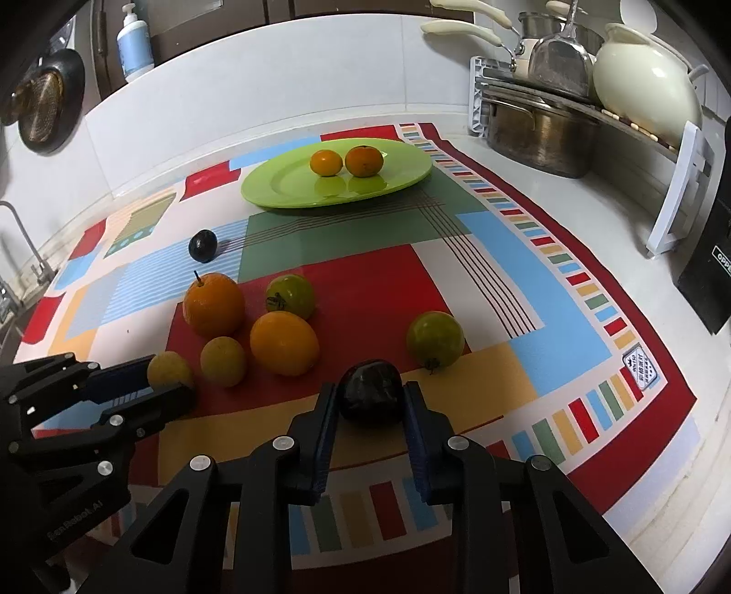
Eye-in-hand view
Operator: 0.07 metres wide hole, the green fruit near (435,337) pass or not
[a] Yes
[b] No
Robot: a
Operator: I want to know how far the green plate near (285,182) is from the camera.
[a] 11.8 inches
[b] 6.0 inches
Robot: a
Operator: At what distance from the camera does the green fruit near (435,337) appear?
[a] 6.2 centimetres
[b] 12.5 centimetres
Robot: b
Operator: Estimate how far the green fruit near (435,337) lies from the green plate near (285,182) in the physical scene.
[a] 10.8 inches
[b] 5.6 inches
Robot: a
